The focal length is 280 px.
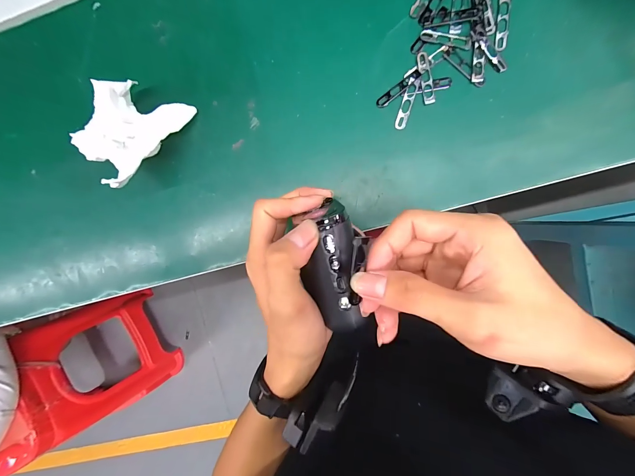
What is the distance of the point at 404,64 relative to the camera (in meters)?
0.253

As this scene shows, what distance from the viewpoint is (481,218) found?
0.151 m

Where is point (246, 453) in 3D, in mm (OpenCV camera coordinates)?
(-63, 189, 249)

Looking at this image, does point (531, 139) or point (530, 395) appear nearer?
point (530, 395)

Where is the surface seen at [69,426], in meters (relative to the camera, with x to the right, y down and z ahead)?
(-0.596, 0.454, 0.683)

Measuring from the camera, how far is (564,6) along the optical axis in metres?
0.238

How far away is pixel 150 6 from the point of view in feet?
0.945

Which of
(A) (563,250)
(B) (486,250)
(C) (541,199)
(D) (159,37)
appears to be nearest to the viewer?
(B) (486,250)

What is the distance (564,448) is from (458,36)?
318 millimetres

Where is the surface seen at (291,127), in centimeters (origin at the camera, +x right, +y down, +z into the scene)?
(-2.5, -10.5, 27.1)

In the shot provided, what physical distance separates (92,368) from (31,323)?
42.3cm

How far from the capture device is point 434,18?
0.813 feet

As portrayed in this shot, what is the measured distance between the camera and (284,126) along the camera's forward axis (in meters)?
0.271

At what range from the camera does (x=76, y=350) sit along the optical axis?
1045mm

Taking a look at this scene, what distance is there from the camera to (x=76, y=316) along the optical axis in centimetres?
79.9

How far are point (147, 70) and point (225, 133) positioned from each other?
0.107 meters

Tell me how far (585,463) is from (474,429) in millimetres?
62

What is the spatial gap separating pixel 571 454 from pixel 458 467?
0.239 ft

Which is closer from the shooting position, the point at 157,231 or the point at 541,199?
the point at 157,231

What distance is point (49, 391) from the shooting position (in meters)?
0.680

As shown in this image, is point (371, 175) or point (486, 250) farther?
point (371, 175)

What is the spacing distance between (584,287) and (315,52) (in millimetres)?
672

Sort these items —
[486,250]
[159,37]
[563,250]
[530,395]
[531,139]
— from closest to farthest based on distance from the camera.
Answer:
1. [486,250]
2. [530,395]
3. [531,139]
4. [159,37]
5. [563,250]
